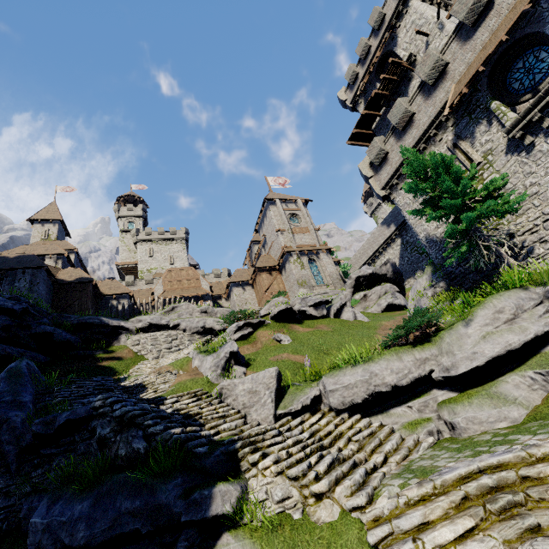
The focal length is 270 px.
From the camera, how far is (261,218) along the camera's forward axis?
40.5 metres

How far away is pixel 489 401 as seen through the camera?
22.9ft

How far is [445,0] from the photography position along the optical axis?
86.7 feet

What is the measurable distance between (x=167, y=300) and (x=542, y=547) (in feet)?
87.7

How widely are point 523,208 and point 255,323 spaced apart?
16.0 meters

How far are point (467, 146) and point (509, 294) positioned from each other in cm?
1247

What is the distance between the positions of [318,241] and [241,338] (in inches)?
892

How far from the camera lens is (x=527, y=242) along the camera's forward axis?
13.7m

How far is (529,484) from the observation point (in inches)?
167

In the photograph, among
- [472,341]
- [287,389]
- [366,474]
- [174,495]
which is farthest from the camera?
[287,389]

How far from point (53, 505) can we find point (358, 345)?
13288 millimetres

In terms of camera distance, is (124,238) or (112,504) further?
(124,238)

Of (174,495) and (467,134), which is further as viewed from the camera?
(467,134)

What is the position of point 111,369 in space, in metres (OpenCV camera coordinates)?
(-10.41, 6.07, 17.58)

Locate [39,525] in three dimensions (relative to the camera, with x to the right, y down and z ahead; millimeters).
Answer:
(-5180, 5520, 6039)

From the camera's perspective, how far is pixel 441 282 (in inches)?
697

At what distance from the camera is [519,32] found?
1366 centimetres

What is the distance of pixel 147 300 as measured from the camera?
34406mm

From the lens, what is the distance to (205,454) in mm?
6465

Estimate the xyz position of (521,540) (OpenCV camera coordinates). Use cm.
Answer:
(328, 355, 365)

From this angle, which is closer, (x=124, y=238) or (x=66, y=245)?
(x=66, y=245)

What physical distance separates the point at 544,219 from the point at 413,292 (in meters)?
9.14

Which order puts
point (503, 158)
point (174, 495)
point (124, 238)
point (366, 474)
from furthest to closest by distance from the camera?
point (124, 238) → point (503, 158) → point (366, 474) → point (174, 495)
